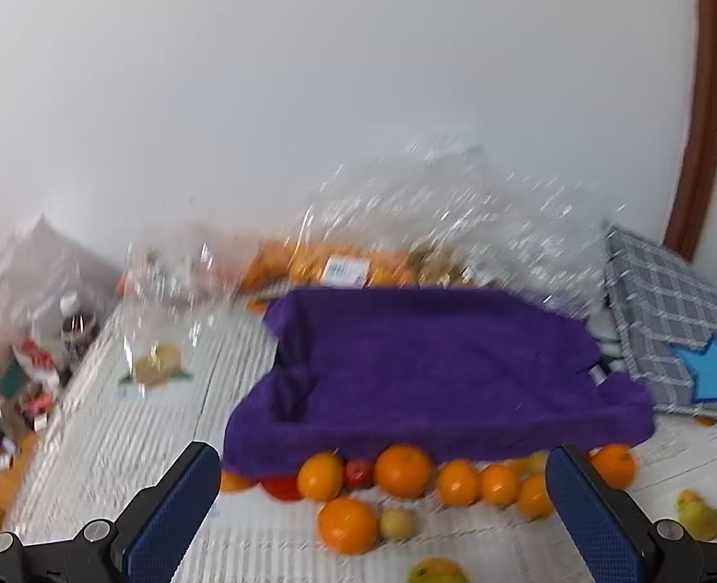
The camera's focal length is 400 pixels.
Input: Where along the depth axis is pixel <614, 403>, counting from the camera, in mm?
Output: ~307 millimeters.
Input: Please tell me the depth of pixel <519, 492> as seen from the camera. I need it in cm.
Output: ~23.9 centimeters.
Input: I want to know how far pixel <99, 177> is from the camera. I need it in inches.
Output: ~20.8 inches.
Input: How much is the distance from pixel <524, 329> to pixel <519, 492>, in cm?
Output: ~23.4 centimeters.
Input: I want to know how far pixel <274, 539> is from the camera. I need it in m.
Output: ~0.227 meters.
